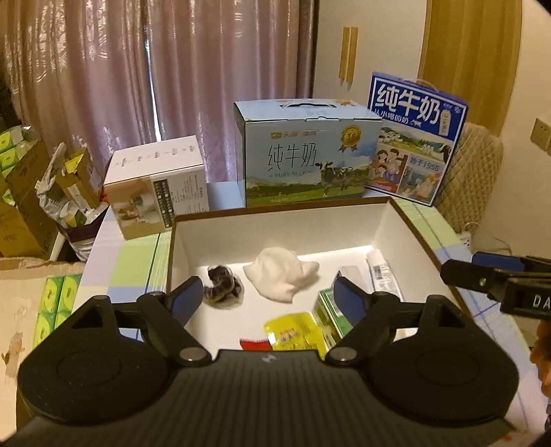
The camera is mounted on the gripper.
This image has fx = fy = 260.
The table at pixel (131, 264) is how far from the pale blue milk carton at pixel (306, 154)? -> Approximately 37.6 centimeters.
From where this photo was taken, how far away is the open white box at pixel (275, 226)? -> Approximately 38.6 centimeters.
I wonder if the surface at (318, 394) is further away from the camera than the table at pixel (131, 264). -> No.
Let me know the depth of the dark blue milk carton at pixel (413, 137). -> Approximately 48.5 centimeters.
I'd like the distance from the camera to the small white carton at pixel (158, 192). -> Approximately 41.4 centimeters.
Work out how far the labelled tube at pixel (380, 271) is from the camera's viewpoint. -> Approximately 39.6 centimeters.
